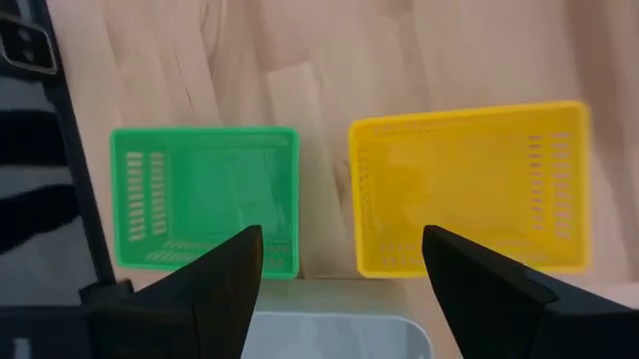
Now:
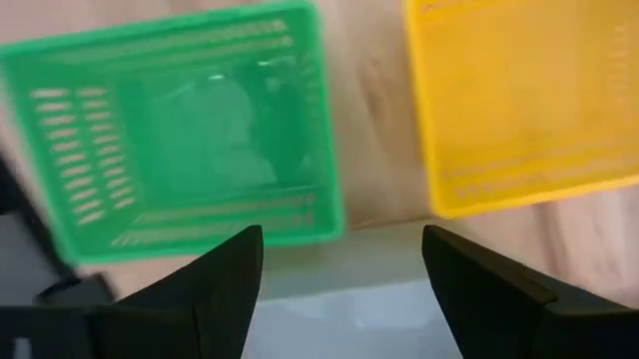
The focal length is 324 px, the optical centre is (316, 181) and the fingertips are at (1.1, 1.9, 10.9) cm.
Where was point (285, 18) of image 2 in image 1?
[281, 135]
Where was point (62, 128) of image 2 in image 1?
[136, 176]
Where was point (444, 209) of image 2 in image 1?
[365, 271]
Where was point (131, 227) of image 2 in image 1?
[161, 248]
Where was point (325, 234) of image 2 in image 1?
[286, 274]
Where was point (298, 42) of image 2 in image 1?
[288, 147]
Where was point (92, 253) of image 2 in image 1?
[132, 262]
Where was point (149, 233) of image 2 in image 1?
[172, 255]
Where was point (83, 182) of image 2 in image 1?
[138, 213]
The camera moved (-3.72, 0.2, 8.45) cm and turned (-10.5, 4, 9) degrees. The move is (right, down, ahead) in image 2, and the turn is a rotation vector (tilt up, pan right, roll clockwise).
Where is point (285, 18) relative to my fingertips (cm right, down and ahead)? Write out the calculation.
In image 1: (281, 135)
Lens distortion: small
Corrected for the turn = (281, 135) rotated by (10.5, -4, -9) degrees = (244, 80)
Disparity in y = 80 - 18 = 62 px
Pixels from centre = 80 - 181 = -101 px
Depth = (focal length × move down - pixels from centre × move ahead) / disparity = (324 × 0.2 - (-101) × 8.45) / 62 = (64.8 - (-853.45)) / 62 = 918.25 / 62 = 14.8 cm
Right of the camera = (x - centre x) × depth / focal length = (285 - 316) × 14.8 / 324 = -1.4 cm
Down from the camera = (y - centre y) × depth / focal length = (18 - 181) × 14.8 / 324 = -7.4 cm
From the fingertips = (right, down, depth) - fingertips = (-1.4, -7.4, 14.8) - (1.1, 1.9, 10.9) = (-2.5, -9.3, 3.9) cm
Between the fingers? no
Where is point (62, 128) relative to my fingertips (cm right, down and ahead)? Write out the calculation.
In image 1: (136, 176)
Lens distortion: small
Corrected for the turn = (136, 176) rotated by (10.5, -4, -9) degrees = (100, 146)
Disparity in x = 100 - 62 = 38 px
Pixels from centre = 100 - 316 = -216 px
Depth = (focal length × move right - pixels from centre × move ahead) / disparity = (324 × (-3.72) - (-216) × 8.45) / 38 = (-1205.28 - (-1825.2)) / 38 = 619.92 / 38 = 16.3 cm
Right of the camera ≈ -13.0 cm
Down from the camera ≈ -2.7 cm
From the fingertips = (right, down, depth) - fingertips = (-13.0, -2.7, 16.3) - (1.1, 1.9, 10.9) = (-14.1, -4.6, 5.4) cm
Between the fingers? no
